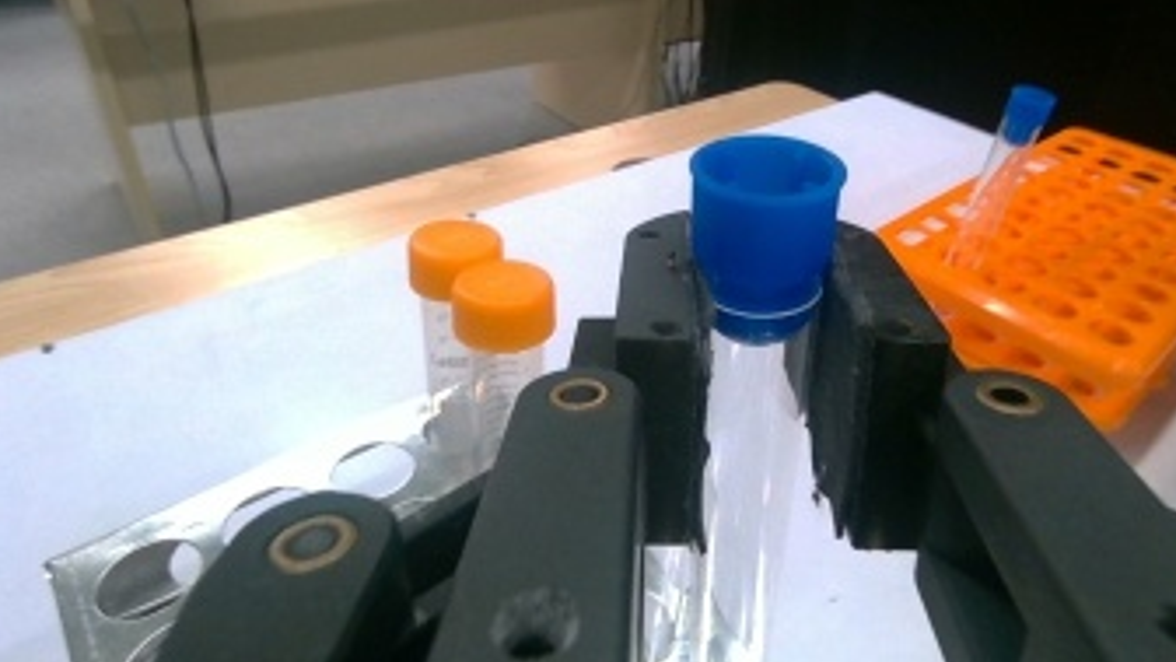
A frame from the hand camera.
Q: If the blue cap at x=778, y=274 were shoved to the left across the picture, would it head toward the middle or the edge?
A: the middle
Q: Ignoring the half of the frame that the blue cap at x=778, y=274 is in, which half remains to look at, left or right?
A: left
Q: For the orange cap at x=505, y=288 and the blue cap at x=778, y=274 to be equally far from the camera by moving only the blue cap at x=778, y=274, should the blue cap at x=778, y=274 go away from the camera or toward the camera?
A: away from the camera
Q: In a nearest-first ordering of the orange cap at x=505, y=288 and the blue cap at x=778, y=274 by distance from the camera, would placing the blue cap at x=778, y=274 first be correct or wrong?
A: correct
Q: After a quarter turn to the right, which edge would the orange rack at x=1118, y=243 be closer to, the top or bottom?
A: bottom
